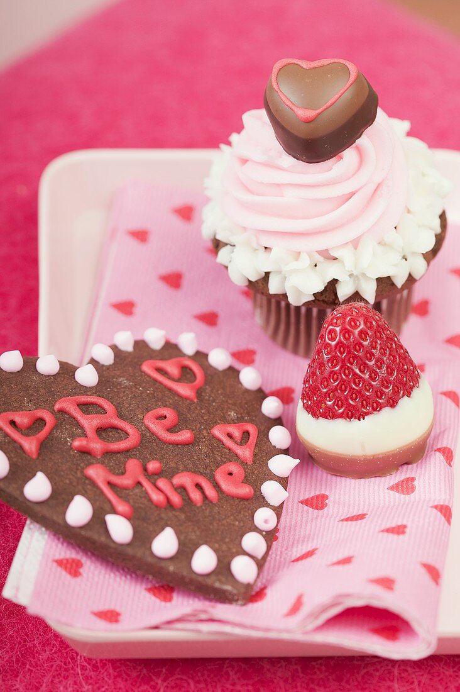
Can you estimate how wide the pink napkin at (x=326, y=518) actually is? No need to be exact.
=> 16 centimeters
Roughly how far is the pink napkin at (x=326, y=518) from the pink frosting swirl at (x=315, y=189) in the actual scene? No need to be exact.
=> 10 centimeters
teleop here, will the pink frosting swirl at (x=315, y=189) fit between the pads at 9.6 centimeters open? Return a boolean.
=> true
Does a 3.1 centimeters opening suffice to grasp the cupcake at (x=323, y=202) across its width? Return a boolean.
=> false
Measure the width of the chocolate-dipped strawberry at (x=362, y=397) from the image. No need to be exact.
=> 4 centimeters
